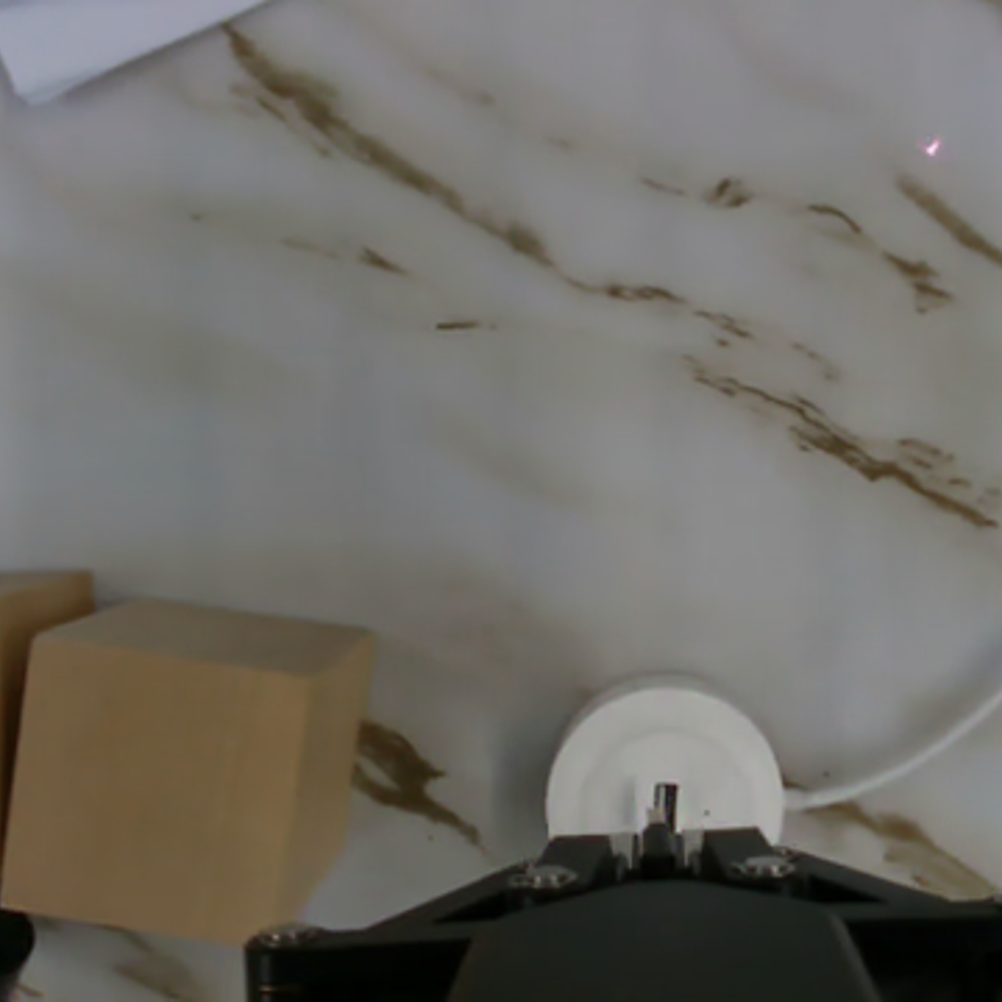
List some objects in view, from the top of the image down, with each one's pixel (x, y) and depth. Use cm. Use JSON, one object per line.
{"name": "white round charger", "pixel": [638, 736], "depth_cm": 29.5}
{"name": "wooden block", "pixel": [182, 769], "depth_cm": 25.4}

